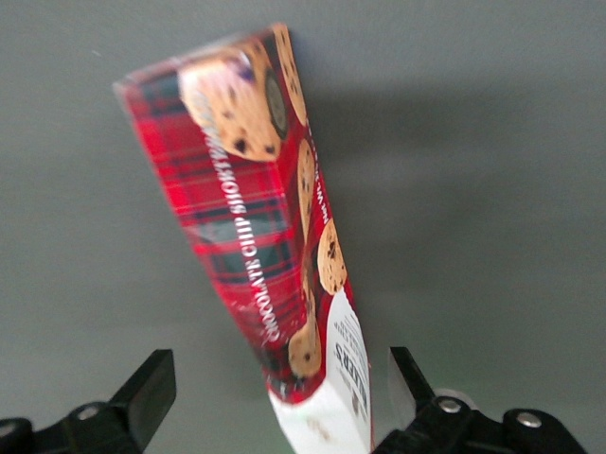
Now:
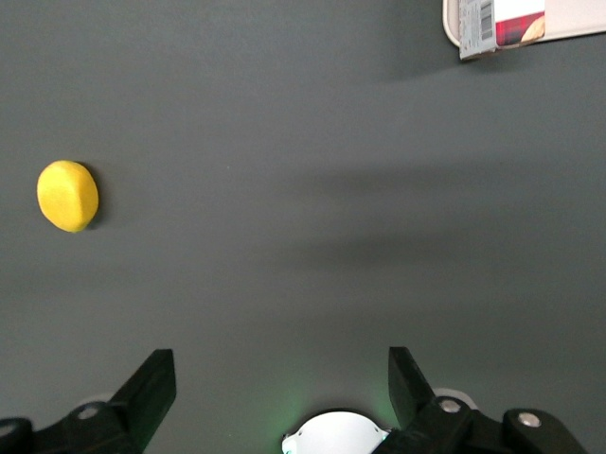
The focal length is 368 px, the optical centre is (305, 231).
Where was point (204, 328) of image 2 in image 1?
hidden
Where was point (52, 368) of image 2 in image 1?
out of view
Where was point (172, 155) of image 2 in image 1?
out of view
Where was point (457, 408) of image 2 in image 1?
on the gripper
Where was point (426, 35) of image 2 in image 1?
out of view
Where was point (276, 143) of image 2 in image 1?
out of view
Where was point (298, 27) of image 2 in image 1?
out of view
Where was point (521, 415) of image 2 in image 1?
on the gripper
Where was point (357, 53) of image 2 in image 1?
out of view
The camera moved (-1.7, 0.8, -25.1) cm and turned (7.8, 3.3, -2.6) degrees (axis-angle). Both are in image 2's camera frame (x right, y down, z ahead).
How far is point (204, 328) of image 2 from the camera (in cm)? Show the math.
Match in image 1: hidden, so can't triangulate
Depth by eye ≈ 53.0 cm
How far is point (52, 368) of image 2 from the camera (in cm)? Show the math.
Match in image 1: out of view, so can't triangulate
Depth by eye ≈ 55.6 cm
